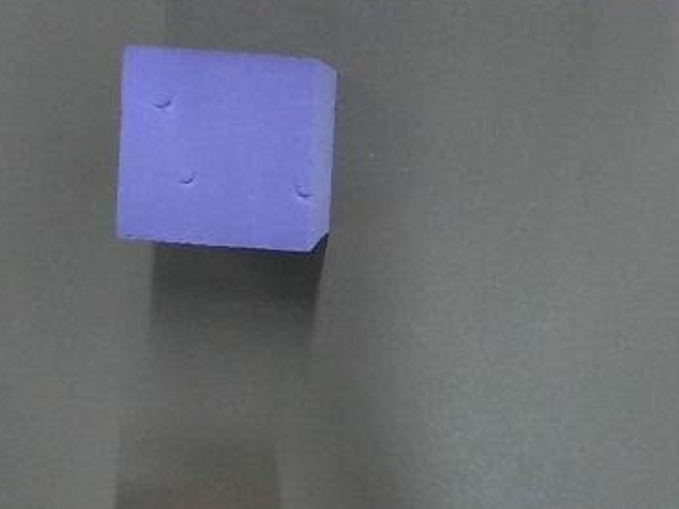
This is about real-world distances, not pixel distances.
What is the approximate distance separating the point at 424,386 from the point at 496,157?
0.304ft

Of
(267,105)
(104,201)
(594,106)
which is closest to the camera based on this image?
(267,105)

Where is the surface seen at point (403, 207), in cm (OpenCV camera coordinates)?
(2.4, -1.8, 33.0)

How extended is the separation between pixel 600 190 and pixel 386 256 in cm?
8.5

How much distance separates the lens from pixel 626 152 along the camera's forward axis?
1.046ft

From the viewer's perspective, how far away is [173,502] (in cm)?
35.7

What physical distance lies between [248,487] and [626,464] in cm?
14.8

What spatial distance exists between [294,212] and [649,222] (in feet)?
0.458

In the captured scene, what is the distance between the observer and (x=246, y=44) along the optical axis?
32.7 cm

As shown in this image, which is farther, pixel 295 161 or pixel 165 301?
pixel 165 301

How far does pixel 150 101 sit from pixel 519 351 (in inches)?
6.50

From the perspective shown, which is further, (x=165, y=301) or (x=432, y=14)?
(x=165, y=301)

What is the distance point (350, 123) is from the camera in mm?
327

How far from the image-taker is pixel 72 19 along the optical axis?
1.087ft

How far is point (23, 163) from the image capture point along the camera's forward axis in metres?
0.342

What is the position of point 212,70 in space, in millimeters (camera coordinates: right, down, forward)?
(-39, -57, 269)

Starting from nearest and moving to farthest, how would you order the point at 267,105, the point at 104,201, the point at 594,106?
the point at 267,105 < the point at 594,106 < the point at 104,201

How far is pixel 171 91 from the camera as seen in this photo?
0.891ft

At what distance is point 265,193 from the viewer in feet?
0.897

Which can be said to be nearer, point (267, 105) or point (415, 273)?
point (267, 105)

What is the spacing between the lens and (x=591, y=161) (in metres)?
0.321

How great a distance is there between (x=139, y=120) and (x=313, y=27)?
8.4cm

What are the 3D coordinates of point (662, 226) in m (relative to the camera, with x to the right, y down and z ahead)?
(0.122, -0.011, 0.322)
